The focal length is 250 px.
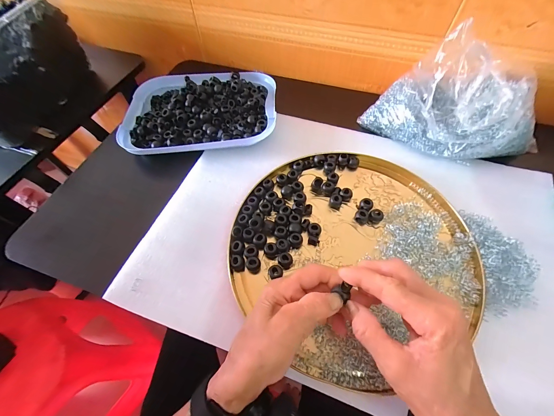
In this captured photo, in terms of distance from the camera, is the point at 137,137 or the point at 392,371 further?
the point at 137,137

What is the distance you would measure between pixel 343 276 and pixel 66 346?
58.9 cm

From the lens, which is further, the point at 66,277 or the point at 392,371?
the point at 66,277

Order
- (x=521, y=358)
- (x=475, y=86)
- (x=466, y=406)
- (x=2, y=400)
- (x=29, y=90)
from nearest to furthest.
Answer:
1. (x=466, y=406)
2. (x=521, y=358)
3. (x=475, y=86)
4. (x=29, y=90)
5. (x=2, y=400)

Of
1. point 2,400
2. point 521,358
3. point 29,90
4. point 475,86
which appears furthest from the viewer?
point 2,400

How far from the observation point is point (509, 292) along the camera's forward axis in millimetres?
281

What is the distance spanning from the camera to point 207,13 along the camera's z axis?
17.78 inches

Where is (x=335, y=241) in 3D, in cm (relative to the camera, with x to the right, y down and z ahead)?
(7.5, 4.3, 32.5)

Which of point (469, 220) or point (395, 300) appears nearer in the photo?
point (395, 300)

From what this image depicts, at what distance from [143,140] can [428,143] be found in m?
0.44

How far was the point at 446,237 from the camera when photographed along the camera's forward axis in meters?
0.32

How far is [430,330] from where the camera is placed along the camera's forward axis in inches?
7.00

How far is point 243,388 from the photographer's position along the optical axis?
0.20 metres

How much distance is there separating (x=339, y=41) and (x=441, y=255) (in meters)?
0.38

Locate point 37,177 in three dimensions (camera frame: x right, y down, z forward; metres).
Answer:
(-0.486, -0.063, 0.512)

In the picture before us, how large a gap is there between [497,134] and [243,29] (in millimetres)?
442

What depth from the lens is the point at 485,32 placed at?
359mm

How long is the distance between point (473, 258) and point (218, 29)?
54.8 centimetres

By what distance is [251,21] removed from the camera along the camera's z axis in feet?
1.46

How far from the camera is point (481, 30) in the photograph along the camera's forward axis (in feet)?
1.18

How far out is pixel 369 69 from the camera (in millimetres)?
454

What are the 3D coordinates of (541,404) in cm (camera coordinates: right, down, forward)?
(24.5, 18.2, 23.4)

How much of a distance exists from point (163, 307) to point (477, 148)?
18.12 inches
